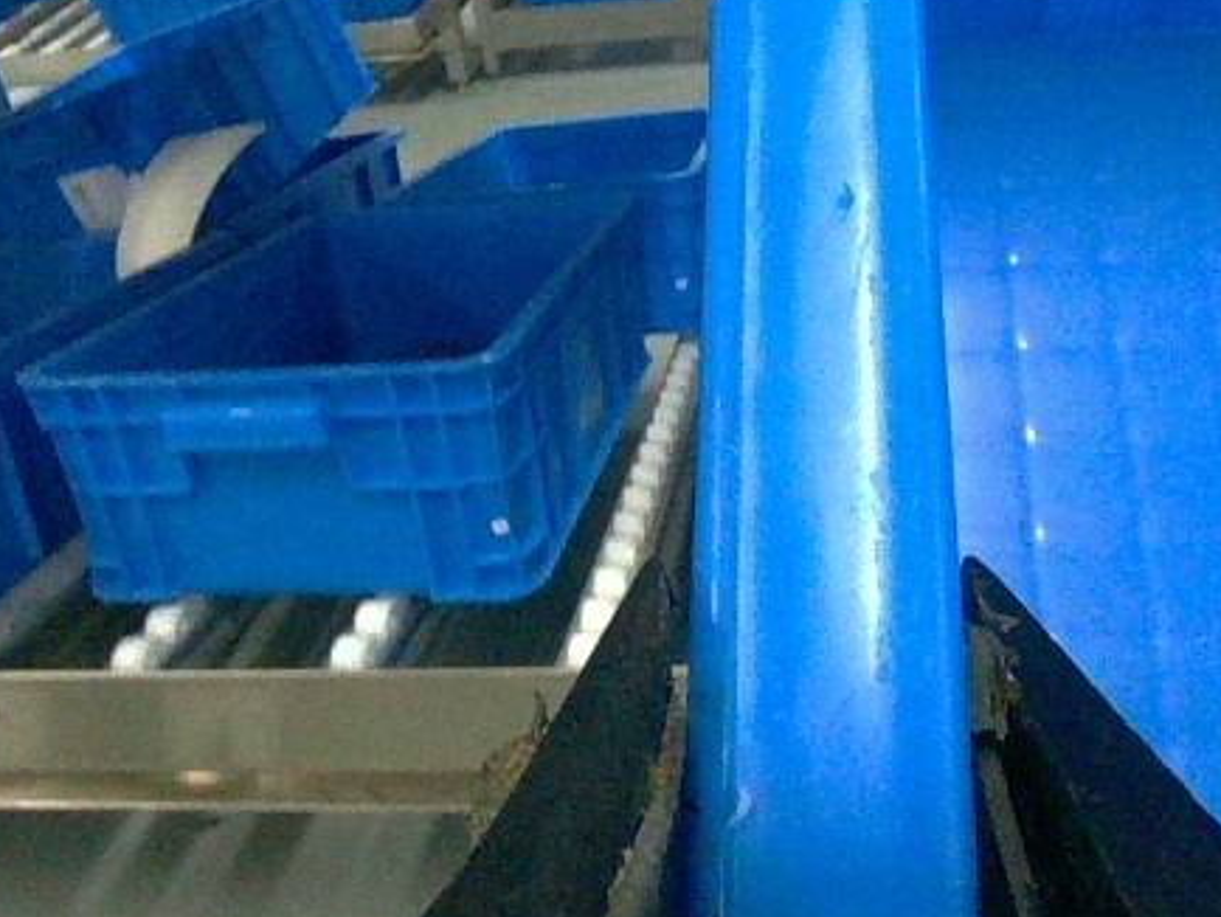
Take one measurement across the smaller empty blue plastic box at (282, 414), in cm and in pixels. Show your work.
True size ≈ 46.2 cm
Edges: (47, 433), (638, 386)
Apparent size = √((638 − 47)² + (433 − 386)²) = 593 px
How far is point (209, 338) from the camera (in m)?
0.874
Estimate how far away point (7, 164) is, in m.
1.098
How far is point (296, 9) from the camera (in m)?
1.372
